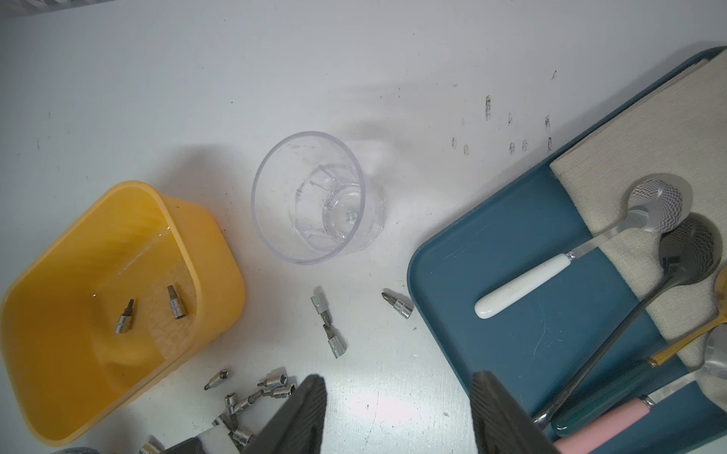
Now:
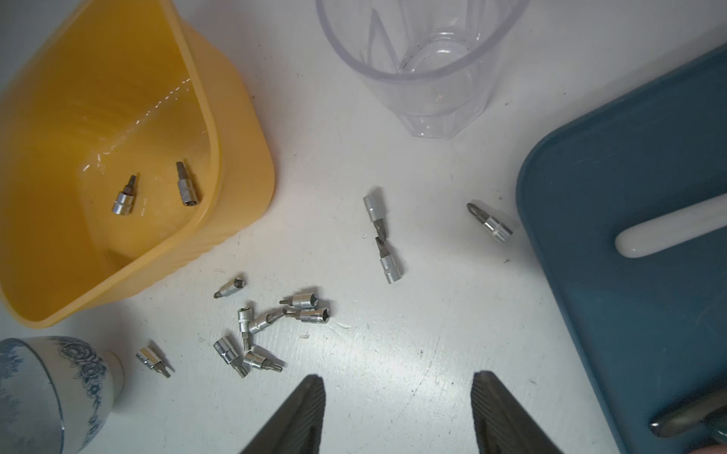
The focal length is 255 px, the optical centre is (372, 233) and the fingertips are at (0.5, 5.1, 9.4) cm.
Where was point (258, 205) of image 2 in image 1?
[235, 310]
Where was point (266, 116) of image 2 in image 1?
[235, 243]
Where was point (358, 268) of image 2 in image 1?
[314, 348]
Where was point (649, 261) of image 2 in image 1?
[497, 318]
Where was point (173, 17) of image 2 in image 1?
[159, 199]
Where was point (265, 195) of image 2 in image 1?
[240, 302]
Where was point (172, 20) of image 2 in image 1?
[159, 201]
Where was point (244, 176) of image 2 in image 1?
[221, 290]
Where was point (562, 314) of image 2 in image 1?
[452, 363]
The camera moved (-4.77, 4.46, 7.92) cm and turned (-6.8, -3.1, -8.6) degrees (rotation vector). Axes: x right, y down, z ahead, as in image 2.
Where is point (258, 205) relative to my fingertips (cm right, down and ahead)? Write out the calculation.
Same point in image 1: (235, 310)
Lens distortion: small, but non-square pixels can throw off triangulation
Estimated depth ≈ 19.0 cm
Right of the camera ≈ -8.5 cm
Down from the camera ≈ -1.9 cm
Offset = (right, down, depth) - fingertips = (-8.5, -1.9, 19.0) - (0.5, 5.1, 9.4) = (-9.0, -7.0, 9.6) cm
Would the fingertips close on that exact spot? no
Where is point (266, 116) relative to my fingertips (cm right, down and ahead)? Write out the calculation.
Same point in image 1: (235, 243)
Lens distortion: small, but non-square pixels can throw off triangulation
Estimated depth ≈ 21.2 cm
Right of the camera ≈ -8.9 cm
Down from the camera ≈ -9.1 cm
Offset = (right, down, depth) - fingertips = (-8.9, -9.1, 21.2) - (0.5, 5.1, 9.4) = (-9.4, -14.2, 11.8) cm
Would the fingertips close on that exact spot? no
